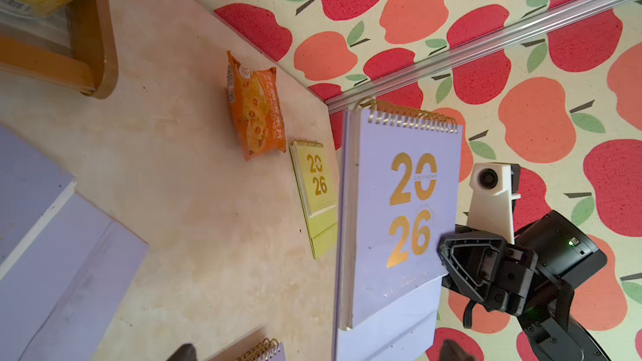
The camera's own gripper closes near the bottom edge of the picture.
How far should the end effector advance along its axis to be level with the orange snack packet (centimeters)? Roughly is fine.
34 cm

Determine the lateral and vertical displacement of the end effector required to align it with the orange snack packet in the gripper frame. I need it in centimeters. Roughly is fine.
Left 8 cm, up 0 cm

